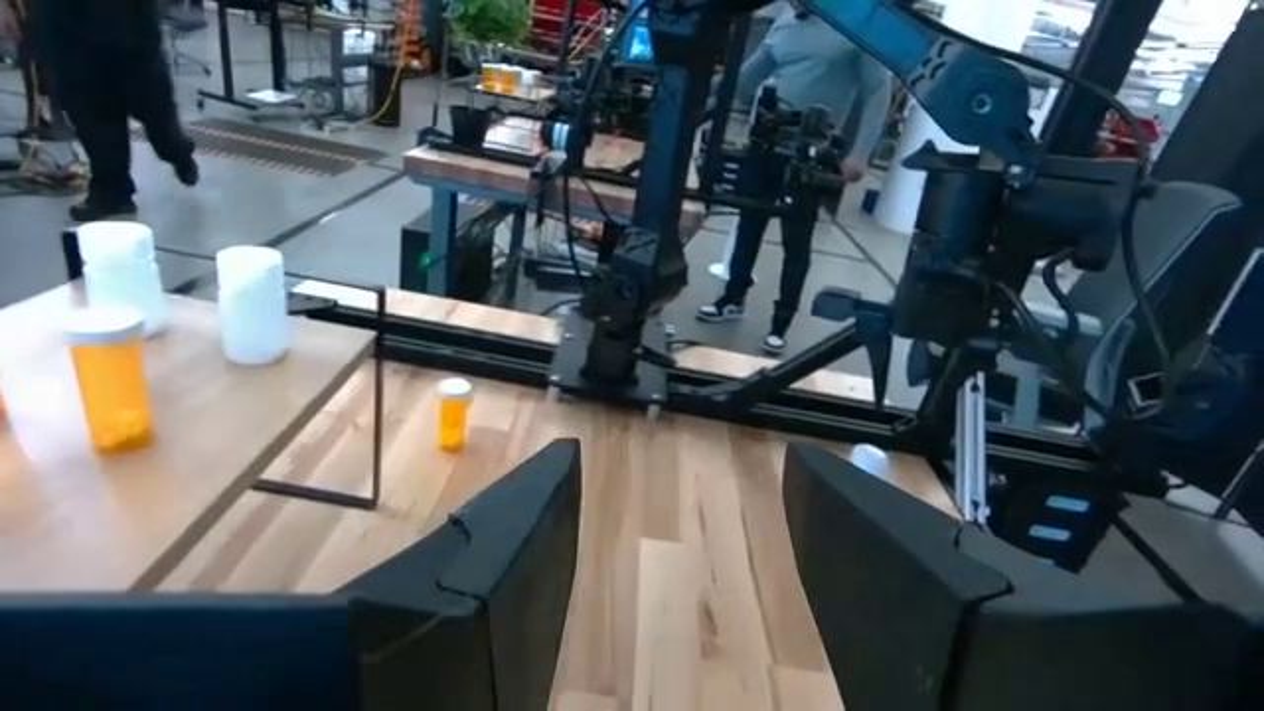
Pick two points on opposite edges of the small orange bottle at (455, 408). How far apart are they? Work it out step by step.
True span ≈ 6.7 cm
Edges: (455, 378), (455, 451)
Apparent span = 451 - 378 = 73 px
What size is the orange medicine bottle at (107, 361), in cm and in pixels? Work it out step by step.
True span ≈ 6.5 cm
Edges: (103, 306), (116, 451)
Apparent span = sqrt((116 - 103)^2 + (451 - 306)^2) = 146 px
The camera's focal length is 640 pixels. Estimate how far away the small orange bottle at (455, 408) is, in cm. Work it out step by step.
Distance from the camera = focal length * true span / apparent span = 640 * 6.7 / 73 = 58.7 cm
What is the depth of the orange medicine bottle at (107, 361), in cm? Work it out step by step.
Distance from the camera = focal length * true span / apparent span = 640 * 6.5 / 146 = 28.5 cm
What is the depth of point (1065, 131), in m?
0.523
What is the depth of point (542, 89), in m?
1.955
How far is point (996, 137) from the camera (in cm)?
48.3
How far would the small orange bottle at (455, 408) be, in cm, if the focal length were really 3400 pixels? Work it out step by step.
Distance from the camera = focal length * true span / apparent span = 3400 * 6.7 / 73 = 312.1 cm
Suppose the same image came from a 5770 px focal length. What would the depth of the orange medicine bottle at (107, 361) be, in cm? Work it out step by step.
Distance from the camera = focal length * true span / apparent span = 5770 * 6.5 / 146 = 256.9 cm
